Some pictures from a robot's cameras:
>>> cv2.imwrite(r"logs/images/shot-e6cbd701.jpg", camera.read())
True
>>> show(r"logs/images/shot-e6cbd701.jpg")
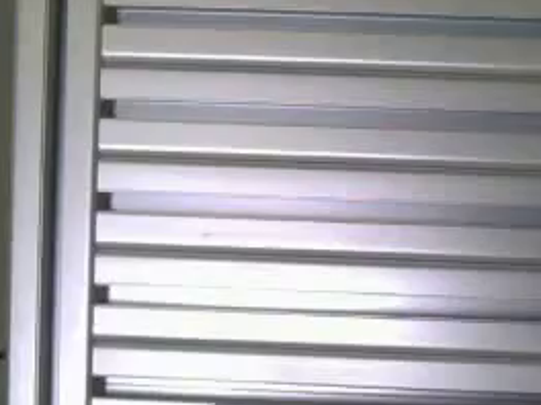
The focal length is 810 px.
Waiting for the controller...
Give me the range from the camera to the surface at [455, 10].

Looks like 34.8 centimetres.

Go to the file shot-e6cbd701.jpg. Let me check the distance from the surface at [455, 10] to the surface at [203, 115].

Around 11.6 centimetres, point to point.

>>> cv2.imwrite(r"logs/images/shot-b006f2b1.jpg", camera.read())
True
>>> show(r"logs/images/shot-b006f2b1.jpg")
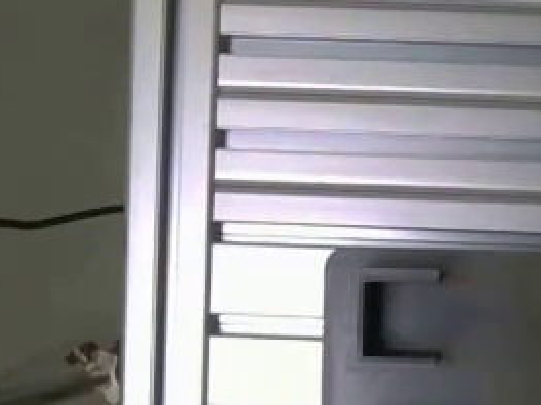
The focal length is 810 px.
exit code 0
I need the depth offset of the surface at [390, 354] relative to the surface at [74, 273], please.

Something like -92.8 centimetres.

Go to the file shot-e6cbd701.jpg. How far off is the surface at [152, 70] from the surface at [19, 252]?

roughly 9.7 centimetres

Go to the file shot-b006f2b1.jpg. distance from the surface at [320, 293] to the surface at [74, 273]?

About 94.1 centimetres apart.

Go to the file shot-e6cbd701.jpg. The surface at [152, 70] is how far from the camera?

Maybe 37.1 centimetres.

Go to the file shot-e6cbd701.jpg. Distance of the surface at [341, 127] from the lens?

About 35.3 centimetres from the camera.

